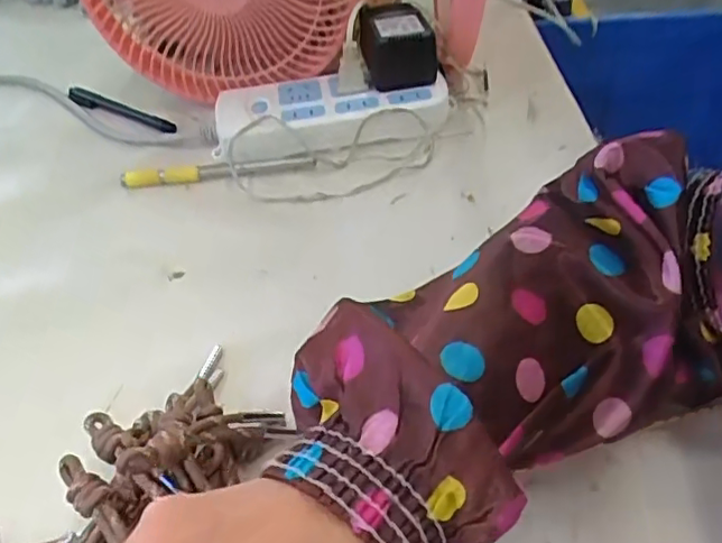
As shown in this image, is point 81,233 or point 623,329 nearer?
point 623,329

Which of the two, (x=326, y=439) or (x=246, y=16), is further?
(x=246, y=16)

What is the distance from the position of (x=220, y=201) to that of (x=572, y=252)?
288mm

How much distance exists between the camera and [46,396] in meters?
0.41

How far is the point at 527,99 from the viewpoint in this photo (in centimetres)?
52.3

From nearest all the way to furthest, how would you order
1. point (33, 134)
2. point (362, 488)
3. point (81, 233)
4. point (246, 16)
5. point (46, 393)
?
point (362, 488)
point (46, 393)
point (81, 233)
point (246, 16)
point (33, 134)

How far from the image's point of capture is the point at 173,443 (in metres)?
0.28

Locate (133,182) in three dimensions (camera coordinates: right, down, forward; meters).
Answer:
(-0.175, -0.069, 0.505)

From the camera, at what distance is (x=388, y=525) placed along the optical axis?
0.670ft

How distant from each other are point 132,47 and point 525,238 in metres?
0.41

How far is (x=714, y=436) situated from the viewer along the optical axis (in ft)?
1.04

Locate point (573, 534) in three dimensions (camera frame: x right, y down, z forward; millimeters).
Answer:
(96, 119, 295)

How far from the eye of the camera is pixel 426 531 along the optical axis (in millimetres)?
211

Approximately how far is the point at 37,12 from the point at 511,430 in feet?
2.64

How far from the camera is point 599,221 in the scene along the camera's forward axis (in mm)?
306

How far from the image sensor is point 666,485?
1.002ft

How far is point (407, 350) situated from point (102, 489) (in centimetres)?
15.6

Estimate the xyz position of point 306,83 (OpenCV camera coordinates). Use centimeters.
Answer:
(-4.6, -15.9, 55.5)

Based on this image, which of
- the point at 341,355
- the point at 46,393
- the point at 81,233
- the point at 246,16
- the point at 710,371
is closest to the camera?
the point at 341,355

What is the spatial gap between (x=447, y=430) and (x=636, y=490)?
0.457 feet

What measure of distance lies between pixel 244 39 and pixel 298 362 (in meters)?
0.37

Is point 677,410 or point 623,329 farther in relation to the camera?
point 677,410

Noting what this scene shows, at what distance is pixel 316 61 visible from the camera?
563mm
